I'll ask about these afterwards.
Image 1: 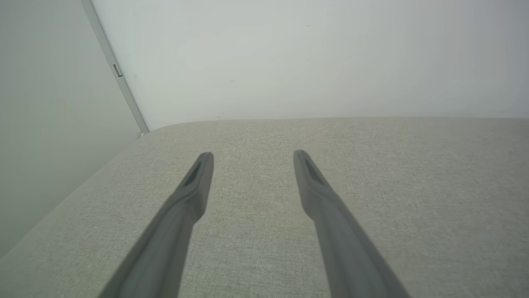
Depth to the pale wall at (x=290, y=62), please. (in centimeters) approximately 50.9 cm
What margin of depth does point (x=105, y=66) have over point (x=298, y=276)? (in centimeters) approximately 40.1 cm
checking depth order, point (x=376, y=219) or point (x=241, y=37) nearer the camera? point (x=376, y=219)
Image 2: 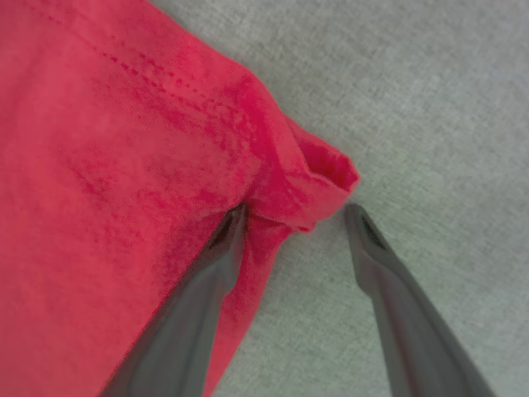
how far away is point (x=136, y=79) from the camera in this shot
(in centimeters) approximately 7.9 cm
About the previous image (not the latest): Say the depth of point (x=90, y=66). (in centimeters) approximately 52.0 cm
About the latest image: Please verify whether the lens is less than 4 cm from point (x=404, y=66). no
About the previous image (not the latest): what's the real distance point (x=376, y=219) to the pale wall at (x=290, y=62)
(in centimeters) approximately 42.2 cm
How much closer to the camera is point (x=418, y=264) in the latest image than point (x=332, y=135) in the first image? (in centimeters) 24.1 cm
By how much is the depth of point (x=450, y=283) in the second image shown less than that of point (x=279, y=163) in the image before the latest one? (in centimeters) 18.3 cm
